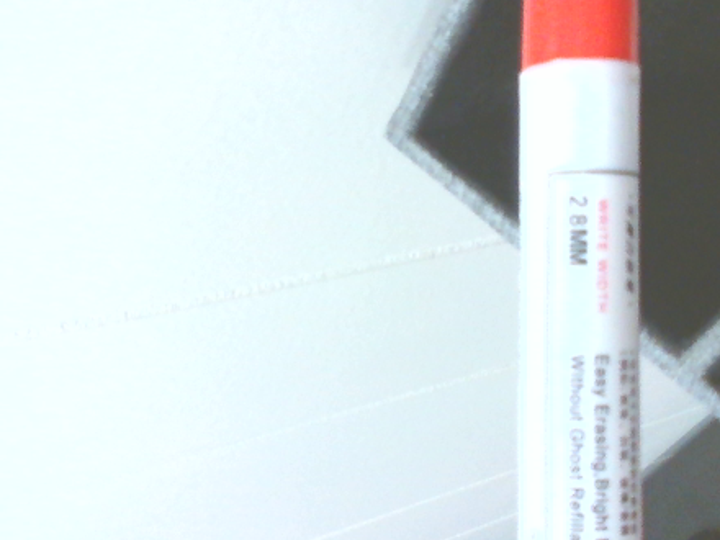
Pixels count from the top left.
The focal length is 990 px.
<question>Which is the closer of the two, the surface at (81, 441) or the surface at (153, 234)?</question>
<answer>surface at (153, 234)</answer>
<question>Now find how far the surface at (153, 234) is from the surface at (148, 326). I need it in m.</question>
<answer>0.037</answer>
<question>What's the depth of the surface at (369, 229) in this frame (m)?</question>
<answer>0.264</answer>
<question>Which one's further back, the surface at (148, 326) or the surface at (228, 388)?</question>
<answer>surface at (228, 388)</answer>
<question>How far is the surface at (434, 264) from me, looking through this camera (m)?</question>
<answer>0.296</answer>
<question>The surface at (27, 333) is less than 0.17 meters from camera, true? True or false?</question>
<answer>false</answer>
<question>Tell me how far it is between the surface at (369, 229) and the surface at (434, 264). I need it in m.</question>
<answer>0.038</answer>
